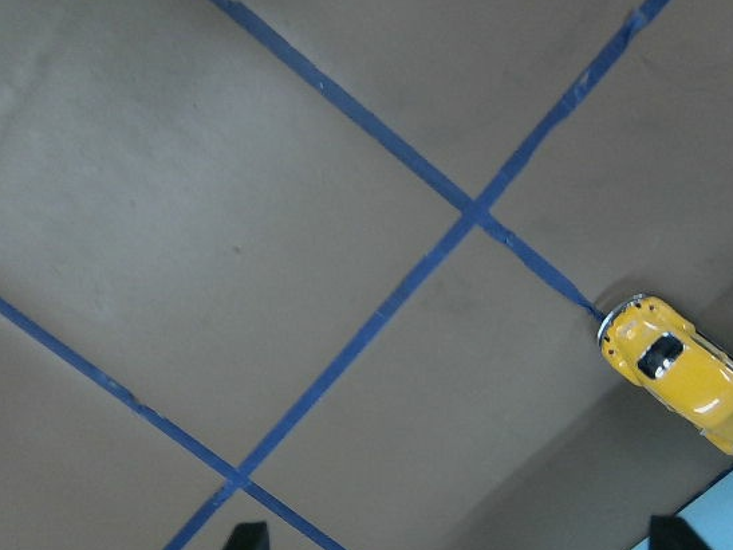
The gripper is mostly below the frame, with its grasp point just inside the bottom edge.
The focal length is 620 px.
### Up or down relative to the camera picture to get the arm pointing at the yellow beetle car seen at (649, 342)?
up

### What's the approach-axis offset to the yellow beetle car from the fingertips? Report lengths in m. A rough figure will do. Just the number.
0.19

### Whether the yellow beetle car is to the gripper's right. (Y/N)
Y

